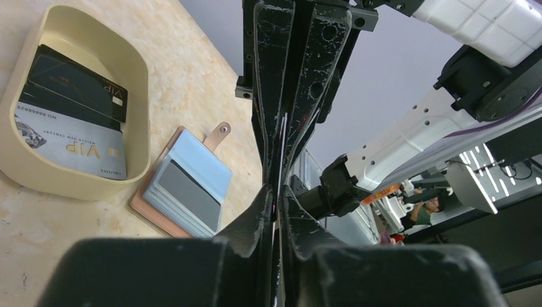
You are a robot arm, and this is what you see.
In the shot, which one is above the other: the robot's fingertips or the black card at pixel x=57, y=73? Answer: The black card at pixel x=57, y=73 appears above the robot's fingertips in the shot.
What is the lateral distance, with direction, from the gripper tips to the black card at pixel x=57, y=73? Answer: About 203 millimeters left.
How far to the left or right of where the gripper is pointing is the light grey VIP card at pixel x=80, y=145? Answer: Probably 166 millimeters left.
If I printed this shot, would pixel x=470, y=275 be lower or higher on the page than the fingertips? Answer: Pixel x=470, y=275 is lower in the shot.
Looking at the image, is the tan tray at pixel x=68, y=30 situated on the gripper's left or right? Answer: Left, judging by the image.
